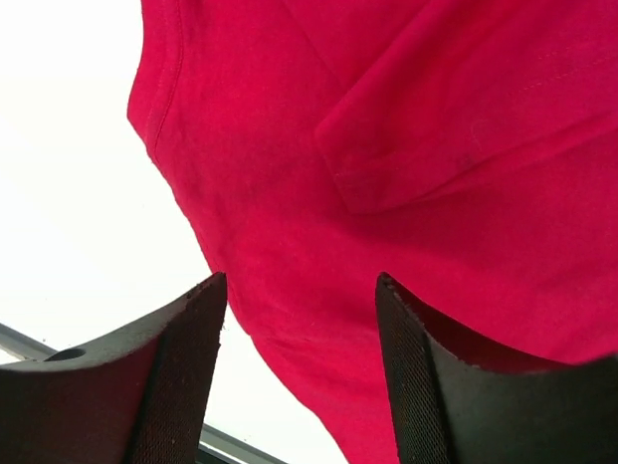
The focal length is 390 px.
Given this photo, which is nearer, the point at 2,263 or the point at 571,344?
the point at 571,344

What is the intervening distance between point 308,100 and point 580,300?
142mm

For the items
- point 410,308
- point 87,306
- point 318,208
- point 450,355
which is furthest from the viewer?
point 87,306

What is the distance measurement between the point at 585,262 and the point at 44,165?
306 millimetres

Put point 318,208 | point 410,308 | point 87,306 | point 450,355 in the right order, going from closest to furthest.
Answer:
point 450,355
point 410,308
point 318,208
point 87,306

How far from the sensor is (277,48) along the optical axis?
0.544 ft

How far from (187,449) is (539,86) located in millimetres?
163

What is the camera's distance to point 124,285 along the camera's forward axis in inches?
10.75

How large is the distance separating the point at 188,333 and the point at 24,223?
25.7 centimetres

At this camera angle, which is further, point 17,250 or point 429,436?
point 17,250

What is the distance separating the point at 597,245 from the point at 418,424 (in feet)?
0.358

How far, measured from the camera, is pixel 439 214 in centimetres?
16.5

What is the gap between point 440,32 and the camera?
5.51 inches

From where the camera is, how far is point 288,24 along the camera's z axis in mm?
160

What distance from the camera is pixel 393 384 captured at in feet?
0.397

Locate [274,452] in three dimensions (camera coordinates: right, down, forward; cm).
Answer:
(-2.6, 16.5, 28.6)

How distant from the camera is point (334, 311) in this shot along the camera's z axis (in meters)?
0.203

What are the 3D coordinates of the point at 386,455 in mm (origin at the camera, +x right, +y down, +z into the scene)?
(48, 139, 237)

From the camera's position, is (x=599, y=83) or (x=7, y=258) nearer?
(x=599, y=83)

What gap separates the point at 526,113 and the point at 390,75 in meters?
0.052

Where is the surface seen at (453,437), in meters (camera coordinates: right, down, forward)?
(0.026, 0.037, 0.068)

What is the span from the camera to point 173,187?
0.215m

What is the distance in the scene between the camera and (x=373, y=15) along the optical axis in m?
0.146
